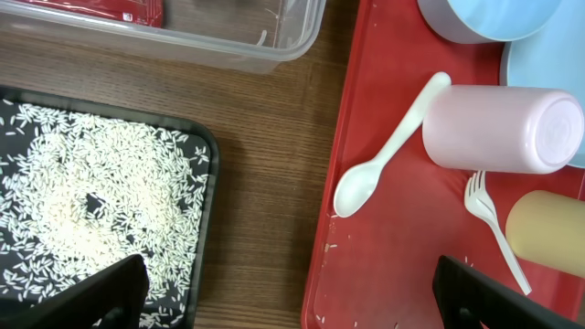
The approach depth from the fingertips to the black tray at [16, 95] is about 14.1 cm.
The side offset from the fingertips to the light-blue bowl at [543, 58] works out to 24.5 cm to the right.
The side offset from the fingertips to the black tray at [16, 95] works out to 19.8 cm to the left.
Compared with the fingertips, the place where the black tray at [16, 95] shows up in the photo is higher.
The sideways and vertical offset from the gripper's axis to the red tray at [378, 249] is 8.1 cm to the right and 12.2 cm down.
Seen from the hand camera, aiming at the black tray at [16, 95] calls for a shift up.
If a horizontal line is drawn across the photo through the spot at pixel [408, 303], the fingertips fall above it.
